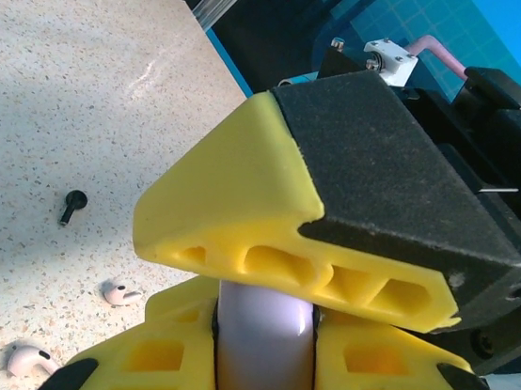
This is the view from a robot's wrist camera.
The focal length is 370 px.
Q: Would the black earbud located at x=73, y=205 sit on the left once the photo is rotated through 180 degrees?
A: no
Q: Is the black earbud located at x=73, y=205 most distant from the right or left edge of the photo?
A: right
